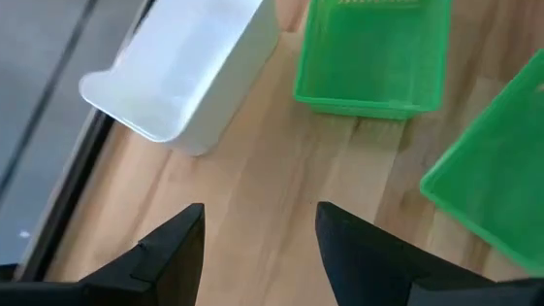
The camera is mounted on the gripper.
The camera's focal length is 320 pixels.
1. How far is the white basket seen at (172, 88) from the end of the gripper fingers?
The gap is 313 mm.
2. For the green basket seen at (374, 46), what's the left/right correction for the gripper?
Looks like 131 mm to the right.
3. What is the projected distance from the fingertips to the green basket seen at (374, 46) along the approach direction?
246 mm in the pointing direction.
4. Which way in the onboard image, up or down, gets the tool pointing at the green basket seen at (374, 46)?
Shift up, then it points at the green basket seen at (374, 46).
